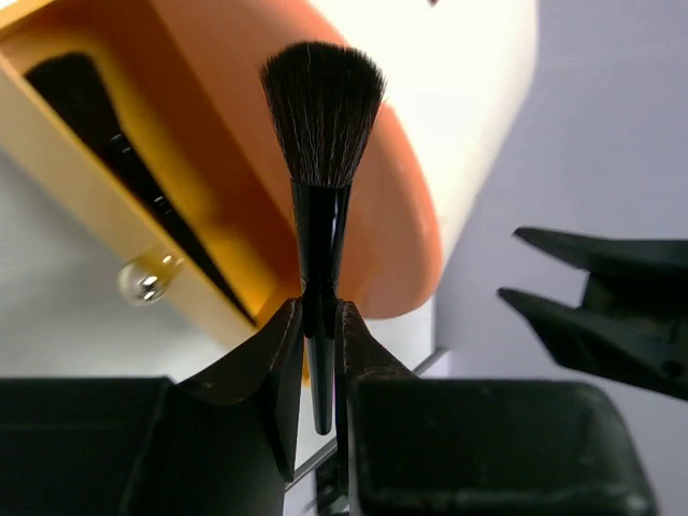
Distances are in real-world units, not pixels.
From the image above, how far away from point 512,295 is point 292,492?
17.10 inches

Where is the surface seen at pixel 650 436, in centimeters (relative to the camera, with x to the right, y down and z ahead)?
(45.9, 25.5, 60.8)

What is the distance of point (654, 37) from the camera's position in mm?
523

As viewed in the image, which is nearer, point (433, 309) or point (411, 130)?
point (411, 130)

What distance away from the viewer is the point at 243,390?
71mm

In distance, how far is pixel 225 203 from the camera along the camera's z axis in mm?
275

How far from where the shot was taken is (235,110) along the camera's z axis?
0.17 m

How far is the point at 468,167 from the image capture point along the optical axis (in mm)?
196

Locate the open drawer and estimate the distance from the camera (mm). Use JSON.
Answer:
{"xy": [75, 183], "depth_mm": 166}

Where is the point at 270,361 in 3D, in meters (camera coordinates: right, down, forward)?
(-0.014, 0.021, 0.090)

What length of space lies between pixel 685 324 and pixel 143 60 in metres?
0.31

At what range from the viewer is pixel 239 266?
296 mm

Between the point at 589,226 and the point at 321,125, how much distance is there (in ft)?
2.15

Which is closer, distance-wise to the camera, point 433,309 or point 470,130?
point 470,130

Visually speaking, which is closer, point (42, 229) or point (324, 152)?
point (324, 152)

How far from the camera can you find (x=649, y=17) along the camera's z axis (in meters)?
0.52

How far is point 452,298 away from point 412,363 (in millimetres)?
154

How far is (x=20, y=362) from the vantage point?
0.28 metres
